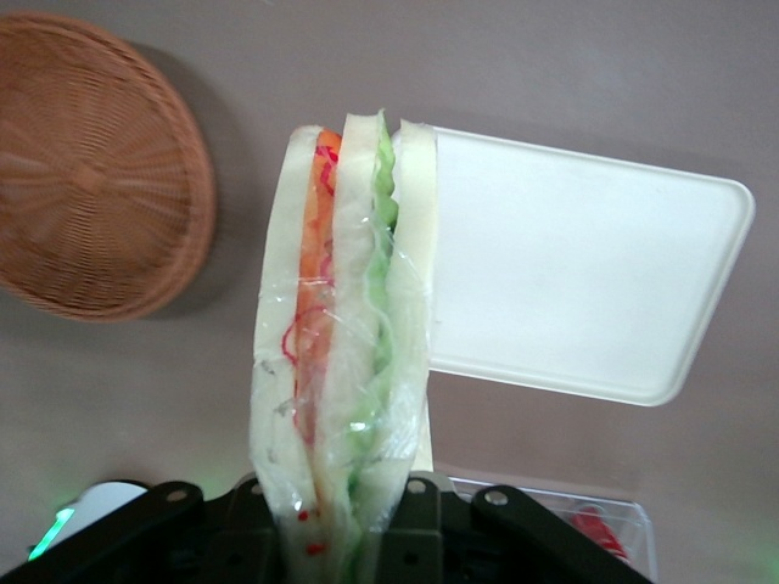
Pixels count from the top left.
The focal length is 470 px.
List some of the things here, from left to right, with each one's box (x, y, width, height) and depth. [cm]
- brown wicker basket: [0, 13, 215, 308]; 50.3 cm
- white rectangular tray: [431, 129, 322, 276]; 51.9 cm
- clear plastic container: [452, 478, 206, 105]; 62.3 cm

